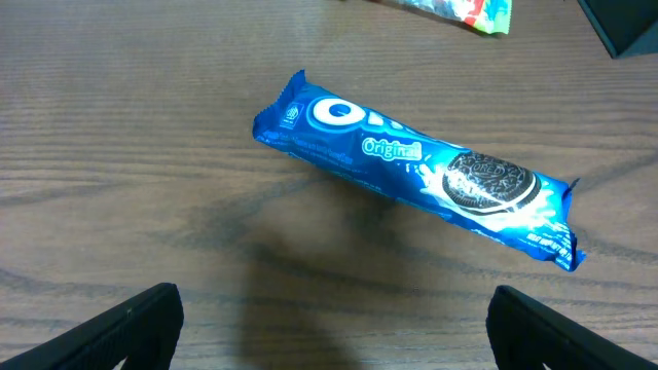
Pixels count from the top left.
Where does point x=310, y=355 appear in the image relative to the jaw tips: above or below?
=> In the image, point x=310, y=355 is below the jaw tips.
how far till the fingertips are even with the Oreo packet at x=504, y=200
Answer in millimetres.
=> 75 millimetres ahead.
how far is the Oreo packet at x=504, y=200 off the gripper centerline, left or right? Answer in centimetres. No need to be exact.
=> 9 centimetres to the right to line up with the Oreo packet at x=504, y=200.
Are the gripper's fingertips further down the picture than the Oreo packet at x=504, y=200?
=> Yes.
